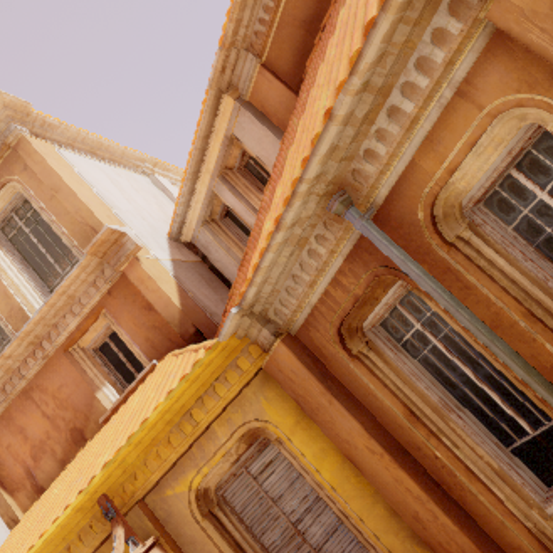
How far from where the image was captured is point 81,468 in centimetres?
928

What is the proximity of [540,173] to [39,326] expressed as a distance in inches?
384

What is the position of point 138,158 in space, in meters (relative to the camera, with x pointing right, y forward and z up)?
(-4.10, 16.09, 3.61)

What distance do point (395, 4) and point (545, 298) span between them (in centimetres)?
280

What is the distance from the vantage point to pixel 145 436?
7.70 metres

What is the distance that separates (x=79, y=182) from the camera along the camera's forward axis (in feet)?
38.5

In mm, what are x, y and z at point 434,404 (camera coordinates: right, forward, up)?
(1845, 6368, -1434)

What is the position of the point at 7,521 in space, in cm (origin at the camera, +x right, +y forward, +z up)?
(-514, 1149, -462)

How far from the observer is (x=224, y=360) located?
24.7ft

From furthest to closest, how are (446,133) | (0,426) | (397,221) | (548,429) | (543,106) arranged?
(0,426)
(548,429)
(397,221)
(446,133)
(543,106)

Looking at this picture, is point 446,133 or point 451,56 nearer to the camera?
point 451,56

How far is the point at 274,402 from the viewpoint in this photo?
7569 mm

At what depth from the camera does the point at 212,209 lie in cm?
1232

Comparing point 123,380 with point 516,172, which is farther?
point 123,380

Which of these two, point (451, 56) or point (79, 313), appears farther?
point (79, 313)

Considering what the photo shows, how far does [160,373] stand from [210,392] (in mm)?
1920

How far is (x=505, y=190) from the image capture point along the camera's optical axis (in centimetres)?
468

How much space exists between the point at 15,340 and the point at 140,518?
480 centimetres

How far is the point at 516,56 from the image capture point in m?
3.63

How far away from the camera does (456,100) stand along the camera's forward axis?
4099mm

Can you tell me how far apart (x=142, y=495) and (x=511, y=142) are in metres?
6.75

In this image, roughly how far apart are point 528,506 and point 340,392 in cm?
235

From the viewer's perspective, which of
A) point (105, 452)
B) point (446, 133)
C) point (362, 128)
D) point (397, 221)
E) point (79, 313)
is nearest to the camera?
point (446, 133)
